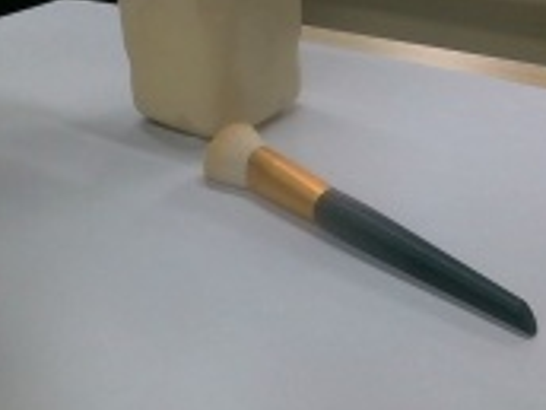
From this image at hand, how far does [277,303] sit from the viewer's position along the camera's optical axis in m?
0.256

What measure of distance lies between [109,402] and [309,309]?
78mm

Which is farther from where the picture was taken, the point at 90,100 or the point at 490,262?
the point at 90,100

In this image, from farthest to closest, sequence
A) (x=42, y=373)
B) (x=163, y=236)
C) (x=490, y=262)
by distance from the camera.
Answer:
(x=163, y=236)
(x=490, y=262)
(x=42, y=373)

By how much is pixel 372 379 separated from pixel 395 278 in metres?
0.055

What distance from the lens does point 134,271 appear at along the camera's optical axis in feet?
0.906

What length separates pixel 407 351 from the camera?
23.2 centimetres

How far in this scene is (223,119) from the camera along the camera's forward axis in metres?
0.367

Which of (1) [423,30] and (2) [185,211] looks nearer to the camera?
(2) [185,211]

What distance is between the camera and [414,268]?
0.262 meters

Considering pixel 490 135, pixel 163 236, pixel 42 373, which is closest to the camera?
pixel 42 373

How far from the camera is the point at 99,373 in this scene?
0.745ft

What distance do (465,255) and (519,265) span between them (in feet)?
0.066

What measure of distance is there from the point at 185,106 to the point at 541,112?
0.201m

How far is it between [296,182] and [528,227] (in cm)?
9.9

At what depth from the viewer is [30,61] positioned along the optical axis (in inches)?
20.52

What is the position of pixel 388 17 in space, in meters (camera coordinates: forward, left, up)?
(1.670, -0.279, 0.454)

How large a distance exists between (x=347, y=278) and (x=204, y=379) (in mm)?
73

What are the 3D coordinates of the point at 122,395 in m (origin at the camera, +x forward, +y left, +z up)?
(0.218, 0.048, -0.060)

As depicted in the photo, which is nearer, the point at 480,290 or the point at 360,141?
the point at 480,290

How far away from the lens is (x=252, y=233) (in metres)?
0.298

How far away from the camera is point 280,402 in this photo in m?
0.214

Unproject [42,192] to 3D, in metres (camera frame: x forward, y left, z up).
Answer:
(0.337, 0.114, 0.006)
